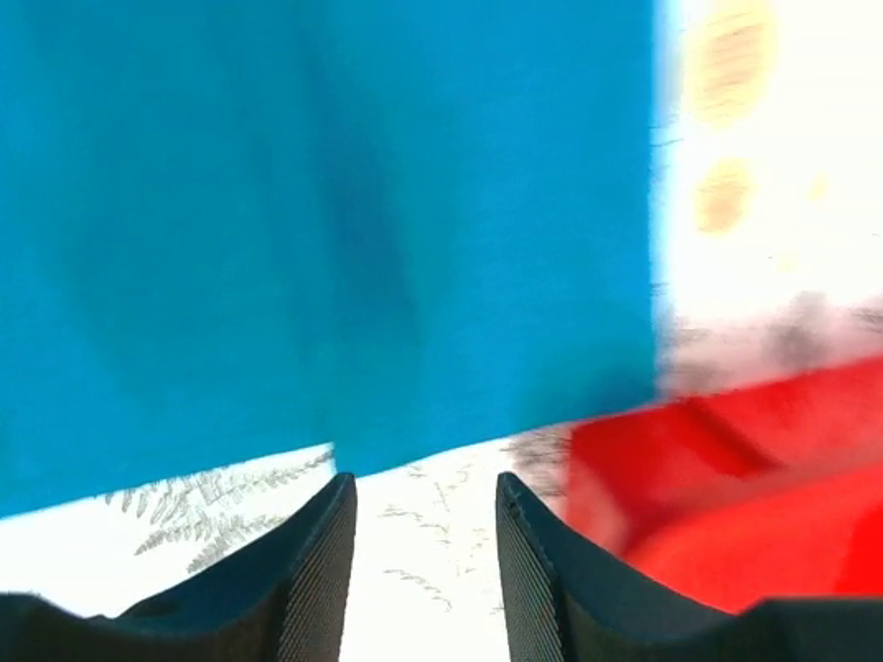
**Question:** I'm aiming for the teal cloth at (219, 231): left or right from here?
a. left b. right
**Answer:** a.

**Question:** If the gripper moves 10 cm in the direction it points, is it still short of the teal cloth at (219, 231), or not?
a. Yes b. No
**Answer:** b.

